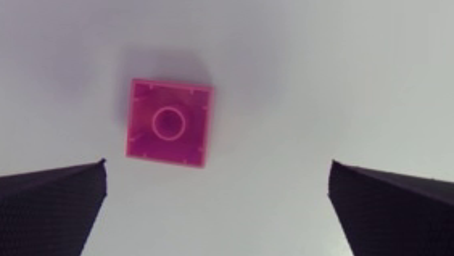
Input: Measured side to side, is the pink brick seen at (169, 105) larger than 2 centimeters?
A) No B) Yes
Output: B
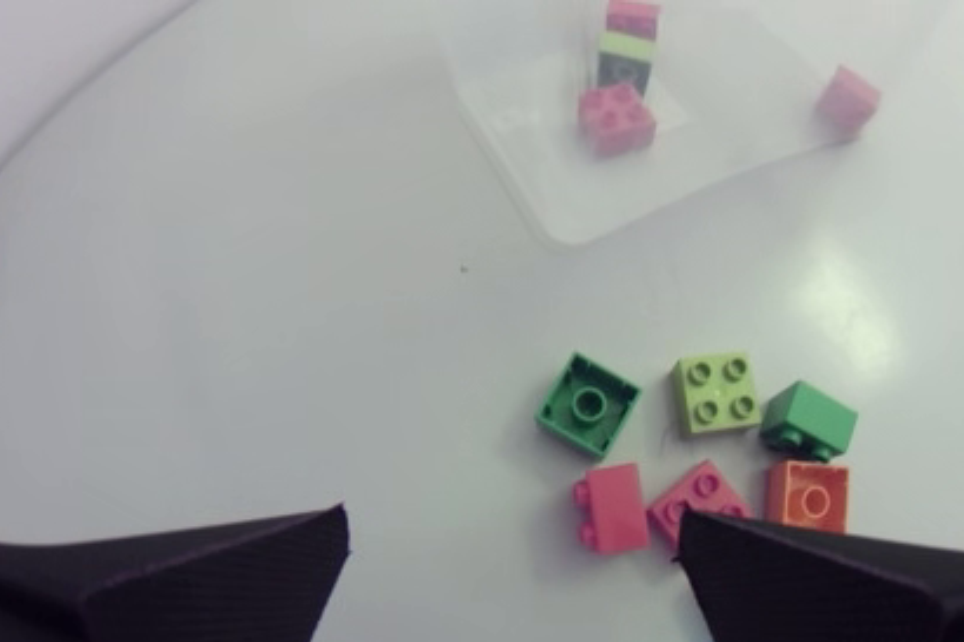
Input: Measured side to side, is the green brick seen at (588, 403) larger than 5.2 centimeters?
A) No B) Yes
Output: A
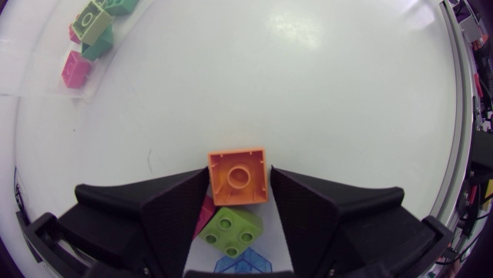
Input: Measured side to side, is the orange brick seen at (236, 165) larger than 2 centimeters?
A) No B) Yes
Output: B
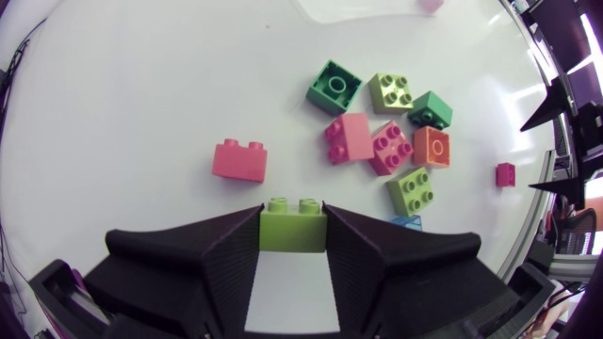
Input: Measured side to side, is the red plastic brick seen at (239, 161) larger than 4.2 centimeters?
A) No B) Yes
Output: A
